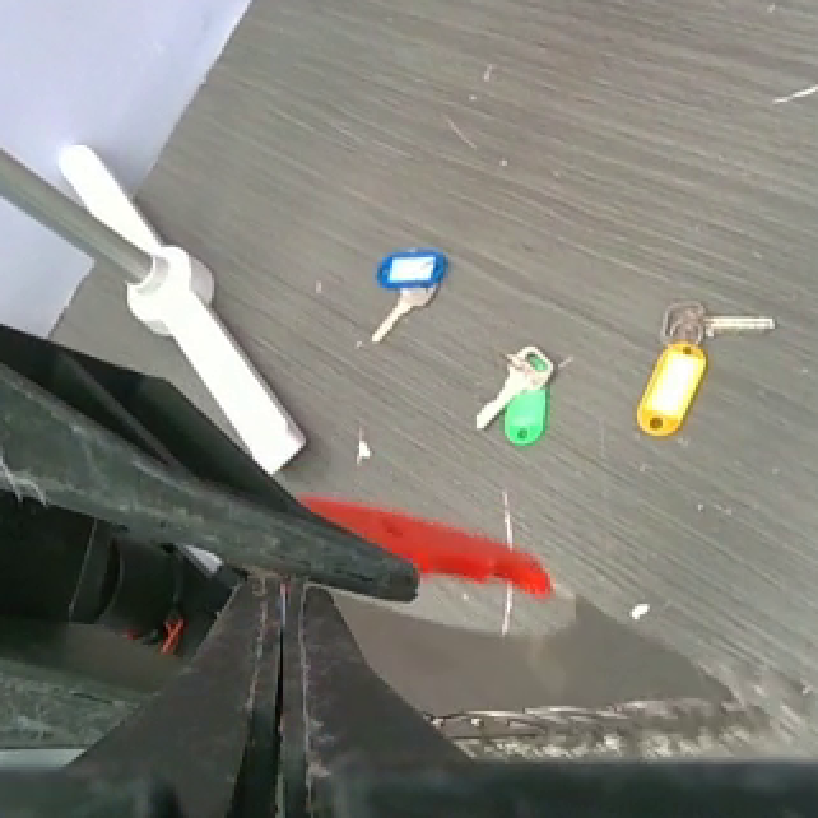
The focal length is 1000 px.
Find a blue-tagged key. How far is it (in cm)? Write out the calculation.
Position in the image: (409, 268)
Edge pixels: (377, 271), (446, 266)
Size in pixels = sqrt((446 - 377)**2 + (271 - 266)**2) = 69 px
Real size ~ 4.4 cm
Depth = focal length * real size / size in pixels = 1000 * 4.4 / 69 = 63.8 cm
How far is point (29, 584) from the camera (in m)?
0.196
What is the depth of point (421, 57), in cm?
64.7
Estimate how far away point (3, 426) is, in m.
0.146
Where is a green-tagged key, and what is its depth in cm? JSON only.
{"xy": [528, 409], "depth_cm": 53.7}
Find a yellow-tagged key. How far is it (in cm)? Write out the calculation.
Position in the image: (681, 368)
Edge pixels: (654, 433), (690, 344)
Size in pixels = sqrt((690 - 654)**2 + (433 - 344)**2) = 96 px
Real size ~ 4.8 cm
Depth = focal length * real size / size in pixels = 1000 * 4.8 / 96 = 50.0 cm
